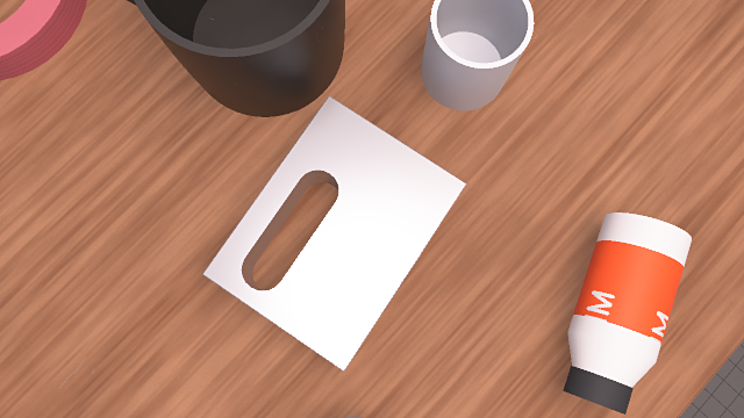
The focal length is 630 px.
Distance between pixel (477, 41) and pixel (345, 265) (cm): 15
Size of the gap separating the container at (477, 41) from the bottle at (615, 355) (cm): 9
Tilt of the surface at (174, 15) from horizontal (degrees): 88
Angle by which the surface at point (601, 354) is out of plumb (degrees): 53
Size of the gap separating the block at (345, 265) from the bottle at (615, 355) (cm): 7
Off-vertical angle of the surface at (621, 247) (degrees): 47
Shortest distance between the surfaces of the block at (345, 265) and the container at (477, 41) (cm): 4
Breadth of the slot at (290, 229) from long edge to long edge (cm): 2
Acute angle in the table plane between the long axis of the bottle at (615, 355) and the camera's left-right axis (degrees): 69
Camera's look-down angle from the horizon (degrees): 80
